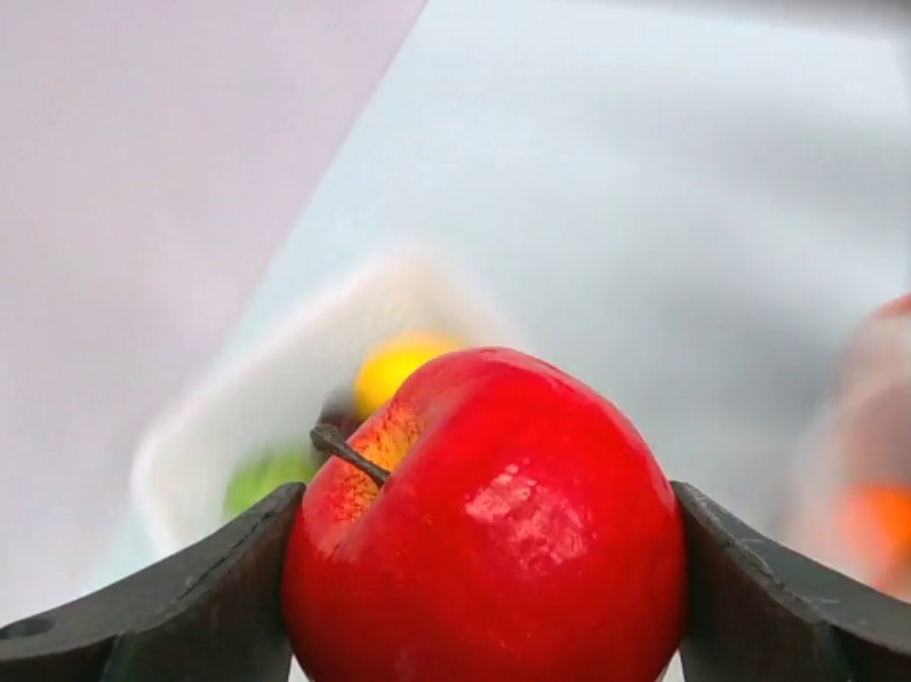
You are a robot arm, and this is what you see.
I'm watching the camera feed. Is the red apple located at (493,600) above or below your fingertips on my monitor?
Below.
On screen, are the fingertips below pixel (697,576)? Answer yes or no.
No.
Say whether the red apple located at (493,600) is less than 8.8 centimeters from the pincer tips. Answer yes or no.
Yes.
